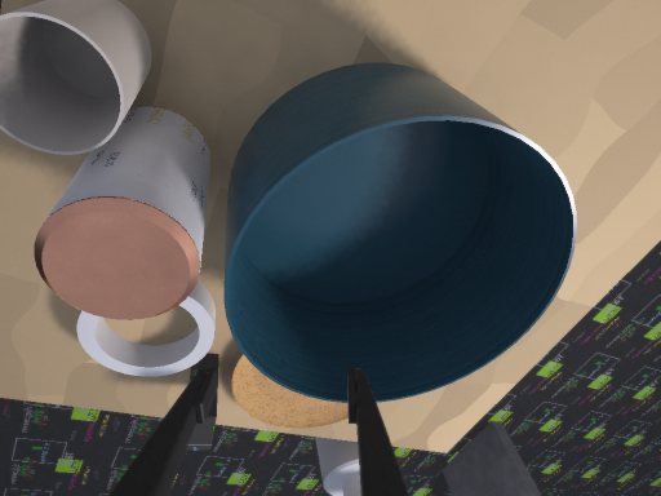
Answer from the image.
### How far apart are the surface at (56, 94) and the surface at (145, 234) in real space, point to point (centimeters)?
11.2

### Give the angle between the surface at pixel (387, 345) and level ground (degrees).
89

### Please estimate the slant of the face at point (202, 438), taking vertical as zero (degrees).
90

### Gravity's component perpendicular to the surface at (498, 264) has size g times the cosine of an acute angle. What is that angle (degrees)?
90

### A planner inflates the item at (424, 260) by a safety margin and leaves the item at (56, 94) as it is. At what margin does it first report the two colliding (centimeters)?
6.4

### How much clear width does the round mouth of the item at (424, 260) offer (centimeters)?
19.8

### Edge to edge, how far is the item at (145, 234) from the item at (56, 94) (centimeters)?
0.7

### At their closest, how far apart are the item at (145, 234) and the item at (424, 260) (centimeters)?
1.3

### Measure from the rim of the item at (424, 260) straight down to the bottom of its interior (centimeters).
10.1

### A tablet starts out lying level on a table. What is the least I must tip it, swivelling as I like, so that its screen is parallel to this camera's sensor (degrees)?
37

